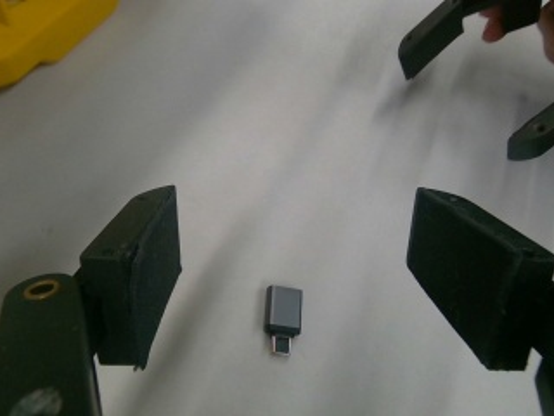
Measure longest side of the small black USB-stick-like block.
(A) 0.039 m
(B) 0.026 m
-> (B)
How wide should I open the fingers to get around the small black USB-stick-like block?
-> 0.014 m.
